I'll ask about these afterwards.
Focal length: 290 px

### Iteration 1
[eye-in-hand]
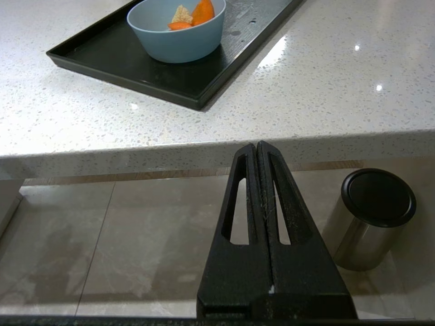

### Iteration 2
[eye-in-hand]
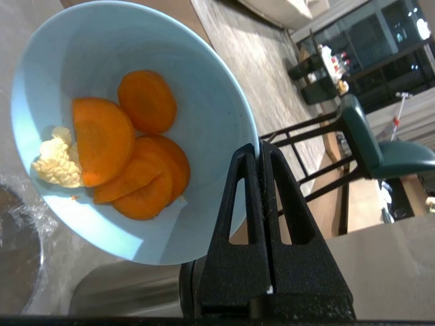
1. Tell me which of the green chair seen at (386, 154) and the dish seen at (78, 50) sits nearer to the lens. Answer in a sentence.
The dish sits closer.
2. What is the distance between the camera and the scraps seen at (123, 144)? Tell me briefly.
Roughly 15.3 cm.
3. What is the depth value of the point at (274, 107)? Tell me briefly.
266.8 cm or so.
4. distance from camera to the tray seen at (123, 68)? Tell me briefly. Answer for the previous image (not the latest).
Roughly 36.5 cm from the viewpoint.
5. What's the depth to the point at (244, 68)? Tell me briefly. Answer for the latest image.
Somewhere near 237.6 cm.
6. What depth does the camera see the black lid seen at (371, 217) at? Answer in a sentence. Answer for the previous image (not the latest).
It's roughly 77.2 cm from the lens.
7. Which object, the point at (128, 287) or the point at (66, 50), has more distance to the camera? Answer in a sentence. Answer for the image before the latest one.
The point at (128, 287) is deeper.
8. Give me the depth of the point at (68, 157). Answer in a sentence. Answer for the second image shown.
That's 15.0 cm.
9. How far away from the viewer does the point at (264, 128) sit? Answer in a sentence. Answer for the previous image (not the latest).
It's 27.5 cm away.
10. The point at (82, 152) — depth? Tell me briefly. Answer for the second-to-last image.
Maybe 28.0 cm.
